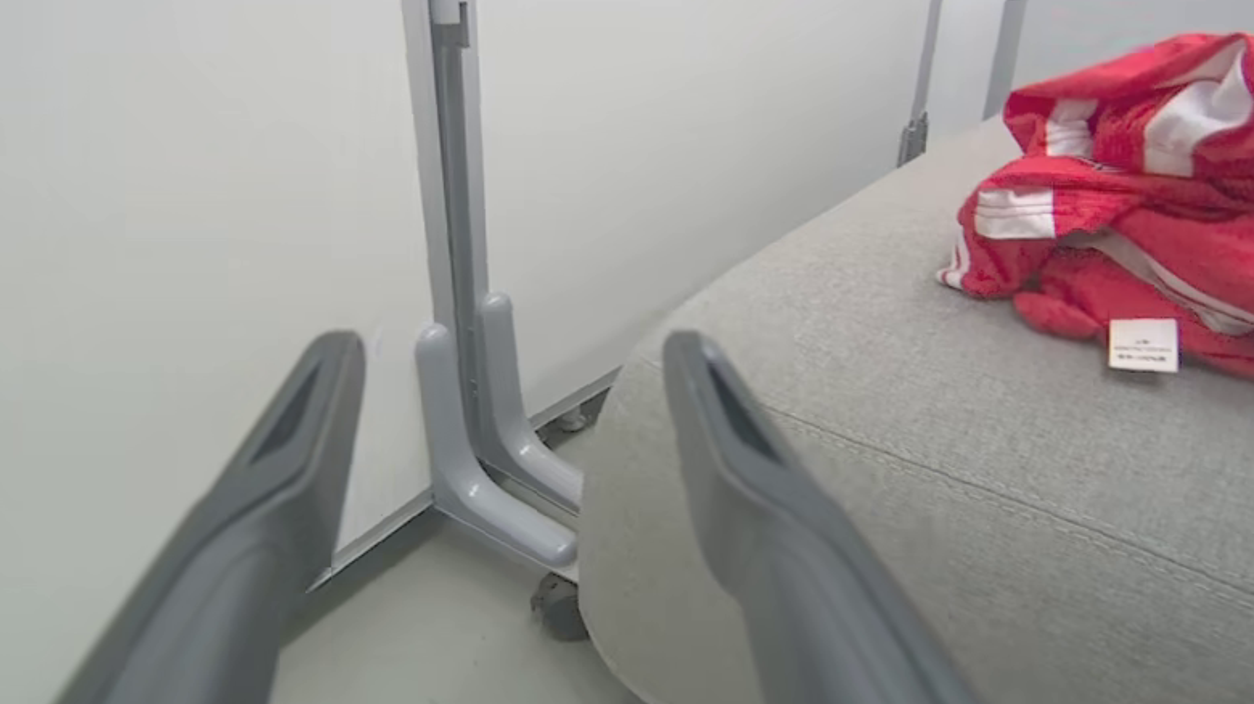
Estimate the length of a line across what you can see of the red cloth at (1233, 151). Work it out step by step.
Actual span ≈ 14.1 cm
Edge pixels: (1209, 361), (1247, 35)
Span in the image = √((1247 - 1209)² + (361 - 35)²) = 328 px
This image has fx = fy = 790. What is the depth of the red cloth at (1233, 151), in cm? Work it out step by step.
Distance from the camera = focal length × actual span / span in the image = 790 × 14.1 / 328 = 34.0 cm
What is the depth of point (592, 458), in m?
0.50
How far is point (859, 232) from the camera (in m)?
0.54
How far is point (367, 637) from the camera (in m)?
0.69
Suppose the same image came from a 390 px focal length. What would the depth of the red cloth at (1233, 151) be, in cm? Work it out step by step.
Distance from the camera = focal length × actual span / span in the image = 390 × 14.1 / 328 = 16.8 cm
